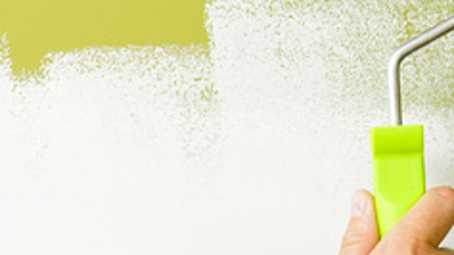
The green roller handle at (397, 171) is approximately 0.03 metres in width.
